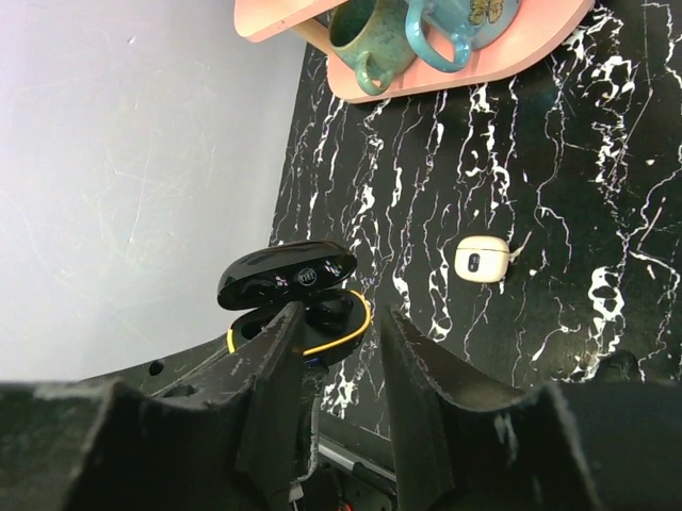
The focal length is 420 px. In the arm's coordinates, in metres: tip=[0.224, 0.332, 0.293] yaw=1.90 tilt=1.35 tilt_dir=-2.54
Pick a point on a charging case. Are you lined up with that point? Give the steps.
Charging case: at (304, 272)
Spot straight below the gripper: (355, 317)
Error right in the picture ≈ -0.007 m
Error up in the picture ≈ 0.016 m
Picture right, in the arm's axes = (cos(yaw), sin(yaw)) = (cos(1.90), sin(1.90)) = (-0.323, 0.946)
Picture up, in the arm's axes = (-sin(yaw), cos(yaw)) = (-0.946, -0.323)
Move = error right × picture right + error up × picture up = -0.007 × (-0.323, 0.946) + 0.016 × (-0.946, -0.323) = (-0.013, -0.012) m
Target = tip + move = (0.224, 0.332) + (-0.013, -0.012) = (0.211, 0.320) m
Distance to move = √((-0.013)² + (-0.012)²) = 0.018 m
Lined up (within 0.02 m)? 0.018 < 0.02, so yes
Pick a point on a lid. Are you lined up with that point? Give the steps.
Lid: at (282, 274)
Spot straight below the gripper: (355, 317)
Error right in the picture ≈ -0.011 m
Error up in the picture ≈ 0.014 m
Picture right, in the arm's axes = (cos(yaw), sin(yaw)) = (cos(1.90), sin(1.90)) = (-0.323, 0.946)
Picture up, in the arm's axes = (-sin(yaw), cos(yaw)) = (-0.946, -0.323)
Move = error right × picture right + error up × picture up = -0.011 × (-0.323, 0.946) + 0.014 × (-0.946, -0.323) = (-0.010, -0.015) m
Target = tip + move = (0.224, 0.332) + (-0.010, -0.015) = (0.214, 0.317) m
Distance to move = √((-0.010)² + (-0.015)²) = 0.018 m
Lined up (within 0.02 m)? 0.018 < 0.02, so yes
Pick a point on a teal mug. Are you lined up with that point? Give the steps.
Teal mug: at (368, 37)
Spot straight below the gripper: (355, 317)
Error right in the picture ≈ -0.135 m (measured in the arm's xy plane; from this camera angle, the point appears right of the landing spot)
Error up in the picture ≈ 0.358 m
Picture right, in the arm's axes = (cos(yaw), sin(yaw)) = (cos(1.90), sin(1.90)) = (-0.323, 0.946)
Picture up, in the arm's axes = (-sin(yaw), cos(yaw)) = (-0.946, -0.323)
Move = error right × picture right + error up × picture up = -0.135 × (-0.323, 0.946) + 0.358 × (-0.946, -0.323) = (-0.295, -0.243) m
Target = tip + move = (0.224, 0.332) + (-0.295, -0.243) = (-0.071, 0.089) m
Distance to move = √((-0.295)² + (-0.243)²) = 0.382 m
Lined up (within 0.02 m)? 0.382 ≥ 0.02, so no
